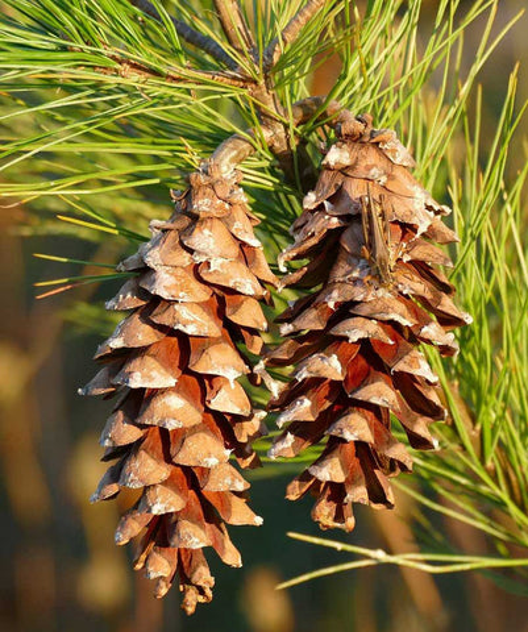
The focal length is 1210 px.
- the brown pine cone located at (187,385) measured width: 5.1cm.
- real length of the brown pine cone located at (187,385): 13.0cm.
- camera range to the brown pine cone located at (187,385): 36.4cm.
